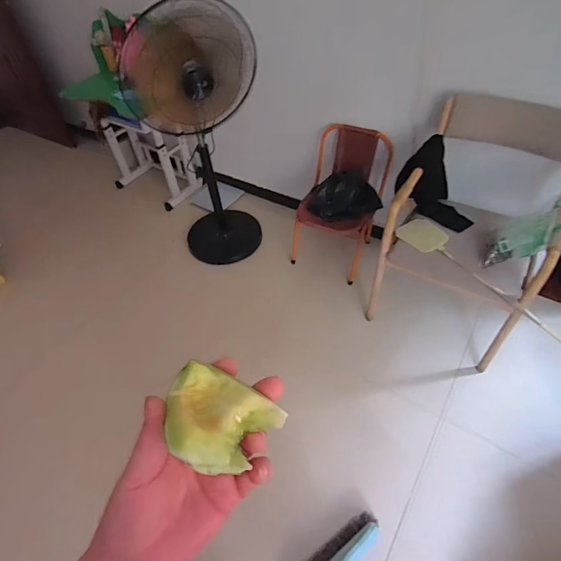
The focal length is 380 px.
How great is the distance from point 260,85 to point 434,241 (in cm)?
127.2

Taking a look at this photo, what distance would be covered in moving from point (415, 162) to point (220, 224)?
3.557 feet

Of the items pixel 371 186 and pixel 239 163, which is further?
pixel 239 163

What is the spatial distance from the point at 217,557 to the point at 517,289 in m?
1.338

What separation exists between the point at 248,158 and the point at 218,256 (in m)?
0.622

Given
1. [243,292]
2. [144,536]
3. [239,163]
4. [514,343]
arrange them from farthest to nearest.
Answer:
[239,163]
[243,292]
[514,343]
[144,536]

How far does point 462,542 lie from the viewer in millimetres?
1318

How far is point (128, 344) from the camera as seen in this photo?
7.381ft

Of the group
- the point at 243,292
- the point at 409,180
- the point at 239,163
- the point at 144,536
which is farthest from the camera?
the point at 239,163

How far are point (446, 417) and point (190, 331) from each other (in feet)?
4.416

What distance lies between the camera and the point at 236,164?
228.0cm

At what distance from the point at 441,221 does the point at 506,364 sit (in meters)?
0.693

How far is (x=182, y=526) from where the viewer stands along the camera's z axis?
0.824 feet

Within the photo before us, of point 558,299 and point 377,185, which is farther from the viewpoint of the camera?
point 558,299

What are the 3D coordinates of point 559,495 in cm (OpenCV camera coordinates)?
(97.4, 75.0, 131.4)

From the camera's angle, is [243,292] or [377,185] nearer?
[377,185]

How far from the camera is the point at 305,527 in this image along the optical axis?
1251 mm

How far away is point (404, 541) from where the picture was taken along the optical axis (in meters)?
1.338

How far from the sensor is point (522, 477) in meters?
1.360

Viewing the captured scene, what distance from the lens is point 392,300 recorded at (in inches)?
63.11

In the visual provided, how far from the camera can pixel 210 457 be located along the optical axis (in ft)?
0.695

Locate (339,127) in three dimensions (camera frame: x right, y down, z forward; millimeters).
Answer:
(268, -700, 1727)

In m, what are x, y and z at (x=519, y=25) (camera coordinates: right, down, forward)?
(1.110, -1.184, 1.746)
